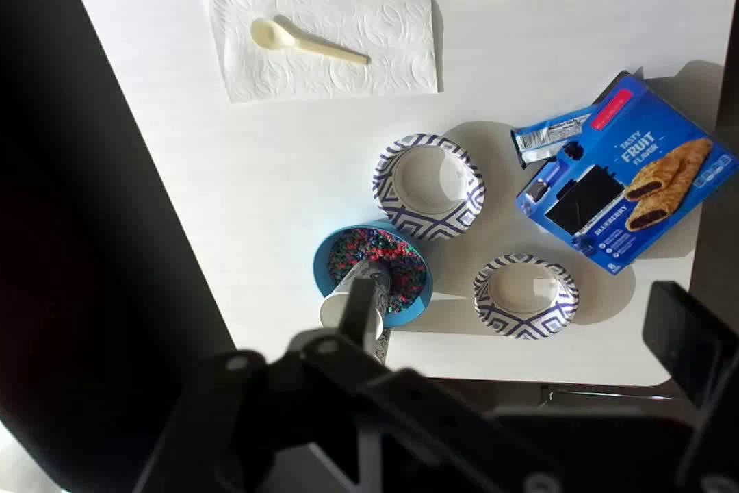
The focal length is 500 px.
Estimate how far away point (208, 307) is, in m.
1.324
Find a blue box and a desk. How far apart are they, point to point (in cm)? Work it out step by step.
Blue box: pixel (624, 174), depth ≈ 57.8 cm
Desk: pixel (282, 185), depth ≈ 73.3 cm
Difference in the image plane ≈ 43.5 cm
Depth difference = 73.3 - 57.8 = 15.5 cm
Total distance = √(difference in the image plane² + depth difference²) = √(43.5² + 15.5²) = 46.2 cm
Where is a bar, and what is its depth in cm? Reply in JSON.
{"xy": [551, 135], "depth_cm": 59.1}
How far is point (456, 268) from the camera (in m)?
0.748
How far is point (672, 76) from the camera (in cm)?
55.2
